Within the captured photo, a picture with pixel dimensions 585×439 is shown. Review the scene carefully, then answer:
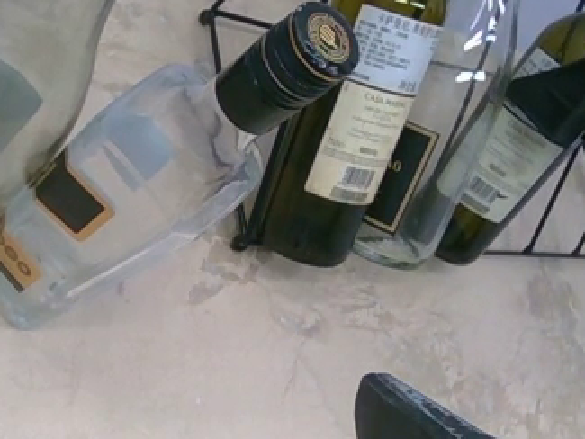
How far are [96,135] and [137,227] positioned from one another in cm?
4.4

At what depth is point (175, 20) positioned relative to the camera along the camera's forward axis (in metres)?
0.613

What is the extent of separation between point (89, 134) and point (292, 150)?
22.3cm

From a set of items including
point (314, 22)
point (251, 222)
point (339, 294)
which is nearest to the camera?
point (314, 22)

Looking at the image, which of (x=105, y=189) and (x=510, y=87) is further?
(x=510, y=87)

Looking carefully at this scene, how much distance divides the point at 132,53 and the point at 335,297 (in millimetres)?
245

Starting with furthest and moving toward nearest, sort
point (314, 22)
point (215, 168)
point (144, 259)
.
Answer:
1. point (144, 259)
2. point (215, 168)
3. point (314, 22)

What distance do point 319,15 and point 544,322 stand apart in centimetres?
59.3

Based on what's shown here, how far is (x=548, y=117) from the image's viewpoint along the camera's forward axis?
564 mm

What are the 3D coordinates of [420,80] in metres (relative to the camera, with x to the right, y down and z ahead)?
(0.080, -0.090, 0.529)

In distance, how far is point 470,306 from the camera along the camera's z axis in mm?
728

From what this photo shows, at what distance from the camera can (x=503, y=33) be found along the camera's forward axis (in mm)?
586

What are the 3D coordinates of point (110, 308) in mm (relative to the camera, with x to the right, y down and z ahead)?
(-119, 58, 491)

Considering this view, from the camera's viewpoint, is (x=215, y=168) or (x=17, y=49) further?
(x=215, y=168)

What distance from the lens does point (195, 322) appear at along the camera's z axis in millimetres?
529

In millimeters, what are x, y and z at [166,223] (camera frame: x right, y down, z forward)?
(-56, 2, 336)

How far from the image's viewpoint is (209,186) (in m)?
0.324

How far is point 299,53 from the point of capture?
0.269 m

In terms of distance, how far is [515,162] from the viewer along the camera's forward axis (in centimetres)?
62.7

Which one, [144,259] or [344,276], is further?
[344,276]

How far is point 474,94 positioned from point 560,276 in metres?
0.324

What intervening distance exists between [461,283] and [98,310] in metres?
0.369

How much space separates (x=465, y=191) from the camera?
637mm
